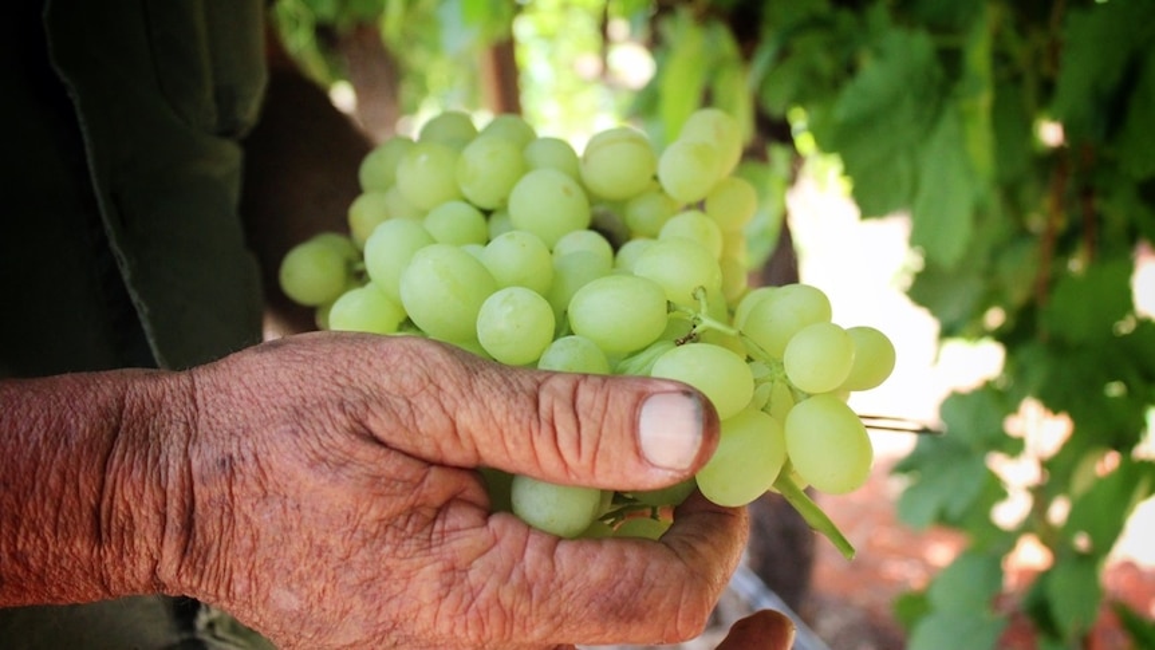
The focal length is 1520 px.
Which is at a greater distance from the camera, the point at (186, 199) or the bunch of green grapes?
The point at (186, 199) is deeper.
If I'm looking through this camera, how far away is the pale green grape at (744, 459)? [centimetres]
Estimated at 36.6 centimeters.
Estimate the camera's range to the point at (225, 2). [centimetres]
Its depth is about 53.9 centimeters.
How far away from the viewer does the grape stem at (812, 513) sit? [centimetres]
About 37.7 centimeters.
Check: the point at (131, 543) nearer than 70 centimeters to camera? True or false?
true
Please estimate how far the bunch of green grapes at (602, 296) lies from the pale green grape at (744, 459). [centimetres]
They're about 5.3 centimeters apart.
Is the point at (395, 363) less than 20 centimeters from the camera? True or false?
false
